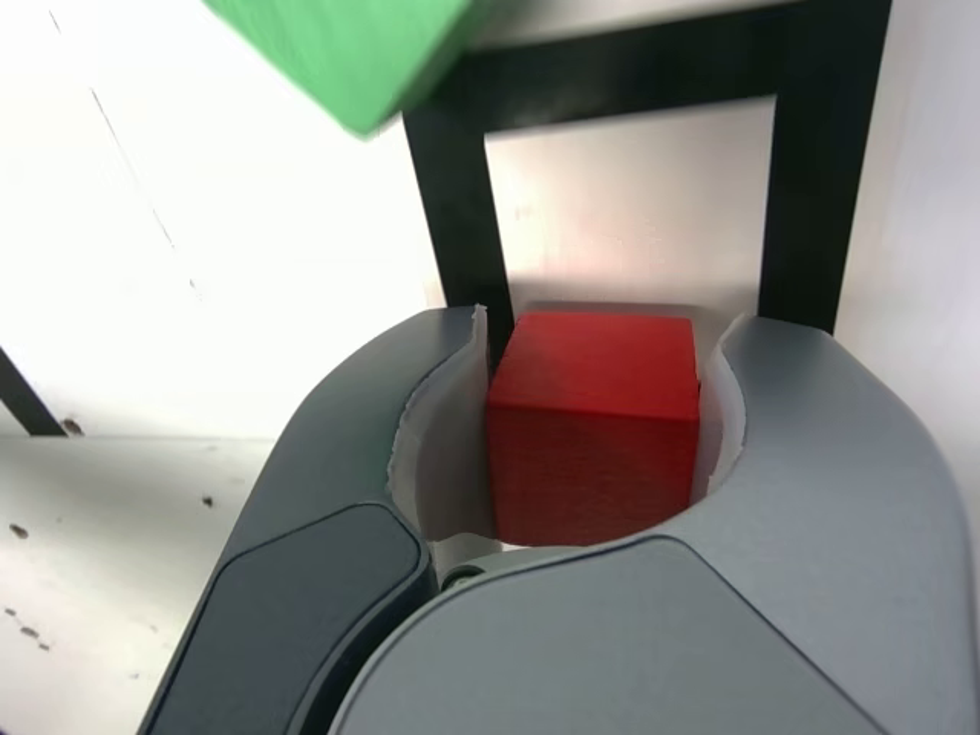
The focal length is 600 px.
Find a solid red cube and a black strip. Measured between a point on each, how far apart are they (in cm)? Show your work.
Solid red cube: pixel (593, 391), depth ~ 11.8 cm
Black strip: pixel (824, 103), depth ~ 11.8 cm
Offset in the image plane ~ 7.4 cm
Depth offset = 11.8 - 11.8 = 0.0 cm
Distance = sqrt(offset in the image plane**2 + depth offset**2) = sqrt(7.4**2 + 0.0**2) = 7.4 cm
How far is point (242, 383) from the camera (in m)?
0.20
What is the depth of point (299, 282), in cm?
16.9
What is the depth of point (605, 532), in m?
0.12
